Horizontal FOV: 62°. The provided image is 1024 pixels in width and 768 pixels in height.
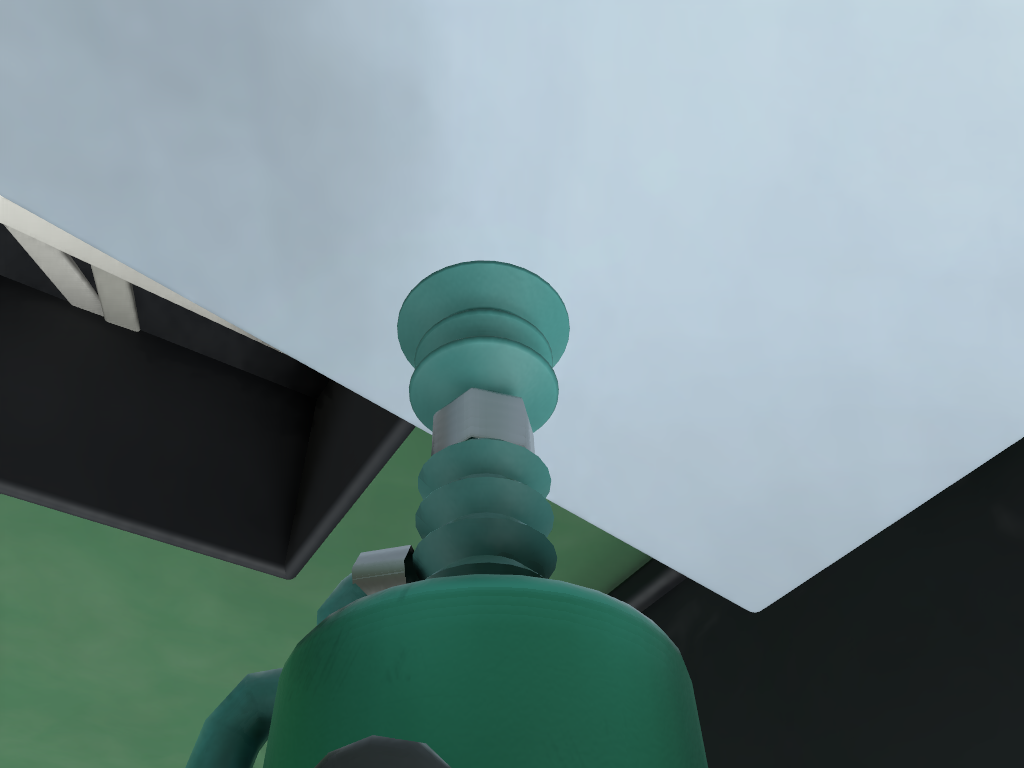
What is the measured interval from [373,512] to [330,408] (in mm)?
105

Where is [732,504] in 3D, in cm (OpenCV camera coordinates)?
(6.2, 3.4, 24.1)

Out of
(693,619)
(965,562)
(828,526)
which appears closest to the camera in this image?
(828,526)

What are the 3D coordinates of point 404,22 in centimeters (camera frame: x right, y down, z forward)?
(-2.1, -7.2, 17.0)

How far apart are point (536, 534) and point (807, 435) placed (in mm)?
150

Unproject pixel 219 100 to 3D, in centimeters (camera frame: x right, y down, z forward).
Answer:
(-6.3, -6.1, 18.5)

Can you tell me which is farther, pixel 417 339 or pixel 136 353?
pixel 136 353

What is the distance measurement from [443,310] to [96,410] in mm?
226

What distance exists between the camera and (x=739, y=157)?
0.587 feet

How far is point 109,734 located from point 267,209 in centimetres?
51.4

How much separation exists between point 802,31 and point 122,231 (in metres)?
0.160

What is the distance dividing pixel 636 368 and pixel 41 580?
38.1 cm

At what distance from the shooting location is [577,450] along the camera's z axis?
235 millimetres

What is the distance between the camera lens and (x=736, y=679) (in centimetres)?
37.7

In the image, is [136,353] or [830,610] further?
[830,610]

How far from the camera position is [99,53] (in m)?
0.182

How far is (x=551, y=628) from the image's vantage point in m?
0.068

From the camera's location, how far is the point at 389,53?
175 millimetres

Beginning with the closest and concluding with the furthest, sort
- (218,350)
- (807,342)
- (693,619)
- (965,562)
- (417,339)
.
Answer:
(417,339), (807,342), (965,562), (218,350), (693,619)

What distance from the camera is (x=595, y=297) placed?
20.4 cm

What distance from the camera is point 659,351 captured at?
0.212 m

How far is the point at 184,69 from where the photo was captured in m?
0.182

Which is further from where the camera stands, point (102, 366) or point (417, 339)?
point (102, 366)
